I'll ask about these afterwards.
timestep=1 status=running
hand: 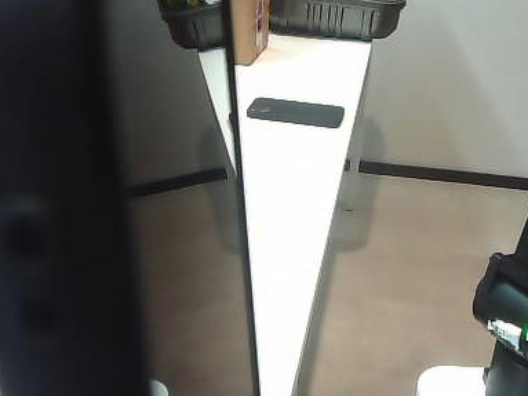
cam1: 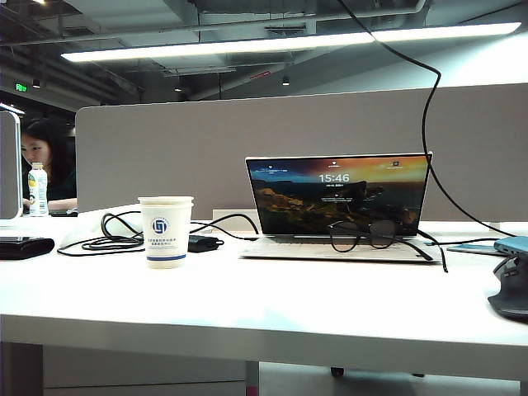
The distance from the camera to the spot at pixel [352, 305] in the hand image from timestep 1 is 177 cm.
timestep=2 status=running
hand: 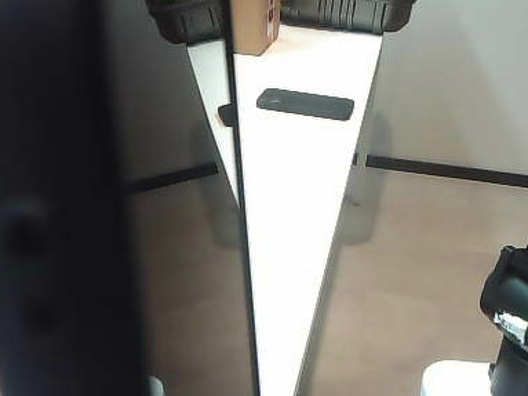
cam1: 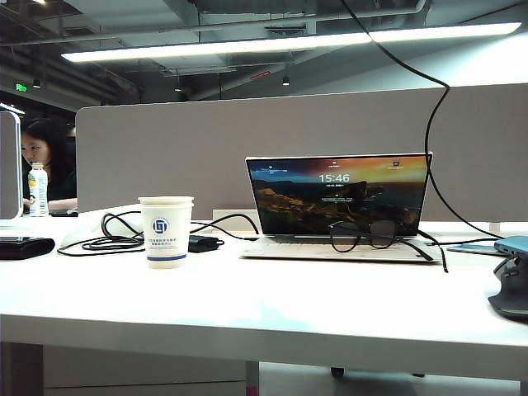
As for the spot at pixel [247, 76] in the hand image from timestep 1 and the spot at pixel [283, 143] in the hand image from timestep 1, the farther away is the spot at pixel [247, 76] in the hand image from timestep 1.
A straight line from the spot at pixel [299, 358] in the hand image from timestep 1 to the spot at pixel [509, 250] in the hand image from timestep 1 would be 165 cm long.
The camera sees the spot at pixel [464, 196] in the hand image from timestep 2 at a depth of 233 cm.
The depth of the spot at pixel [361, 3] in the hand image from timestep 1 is 145 cm.
